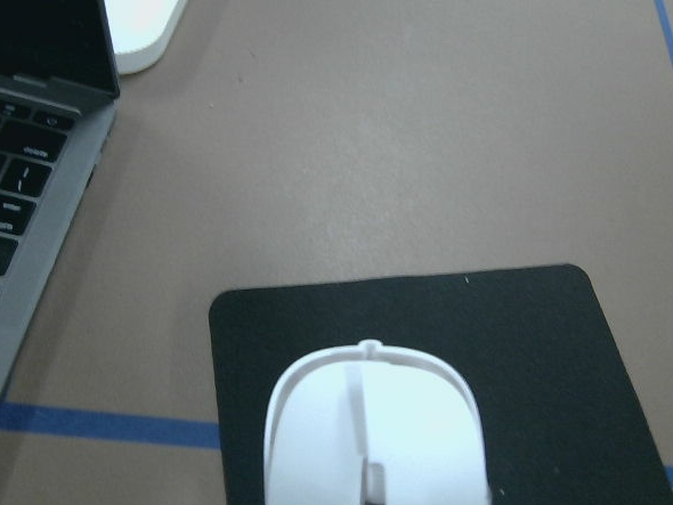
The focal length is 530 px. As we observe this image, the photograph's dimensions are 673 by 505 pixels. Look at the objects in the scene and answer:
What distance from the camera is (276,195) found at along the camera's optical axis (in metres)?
0.264

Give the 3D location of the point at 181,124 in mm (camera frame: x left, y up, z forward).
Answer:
(79, 66, 272)

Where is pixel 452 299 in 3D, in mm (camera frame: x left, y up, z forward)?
(-56, -23, 258)

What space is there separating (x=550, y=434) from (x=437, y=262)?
9.4 cm

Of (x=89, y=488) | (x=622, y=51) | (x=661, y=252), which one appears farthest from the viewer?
(x=622, y=51)

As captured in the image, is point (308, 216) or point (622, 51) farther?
point (622, 51)

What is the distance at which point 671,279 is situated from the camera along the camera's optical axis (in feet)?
0.991

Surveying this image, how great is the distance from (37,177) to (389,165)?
0.172 meters

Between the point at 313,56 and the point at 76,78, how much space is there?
0.443 feet

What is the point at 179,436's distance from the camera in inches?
7.89

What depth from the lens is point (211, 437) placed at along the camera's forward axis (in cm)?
20.3

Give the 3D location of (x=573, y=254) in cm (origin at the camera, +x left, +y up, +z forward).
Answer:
(-13.0, -0.1, 29.3)

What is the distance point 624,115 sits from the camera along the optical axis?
0.366 m

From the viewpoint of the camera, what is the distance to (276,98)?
0.296 m

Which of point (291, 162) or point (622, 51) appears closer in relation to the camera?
point (291, 162)

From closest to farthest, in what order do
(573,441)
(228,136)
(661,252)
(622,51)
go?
(573,441) → (228,136) → (661,252) → (622,51)

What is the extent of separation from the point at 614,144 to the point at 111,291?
316 millimetres

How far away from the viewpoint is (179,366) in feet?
0.698

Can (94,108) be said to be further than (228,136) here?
No

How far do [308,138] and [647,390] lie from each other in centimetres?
21.4

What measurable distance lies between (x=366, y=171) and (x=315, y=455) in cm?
15.6

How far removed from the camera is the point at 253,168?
0.883 ft

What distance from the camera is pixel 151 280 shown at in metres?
0.227
